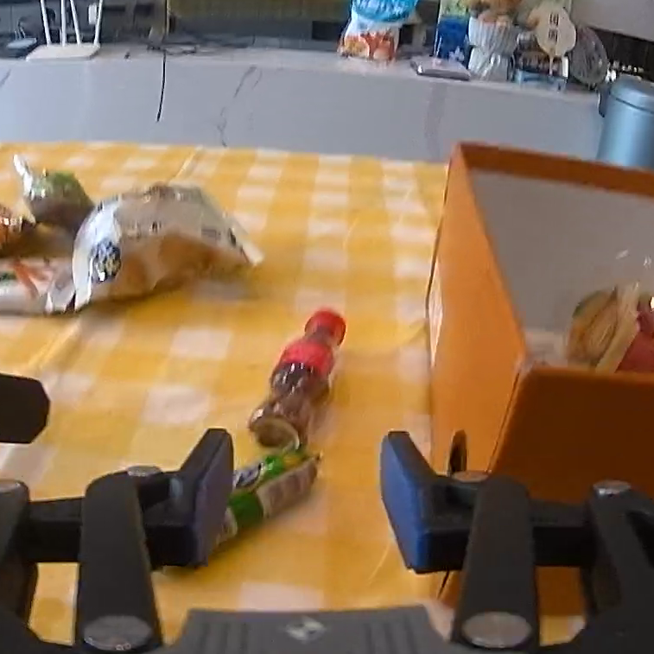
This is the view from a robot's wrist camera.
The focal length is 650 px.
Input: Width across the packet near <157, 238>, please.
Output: 63 millimeters or so.
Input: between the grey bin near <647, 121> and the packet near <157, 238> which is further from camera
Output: The grey bin.
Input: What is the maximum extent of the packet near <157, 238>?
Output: Probably 106 millimeters.
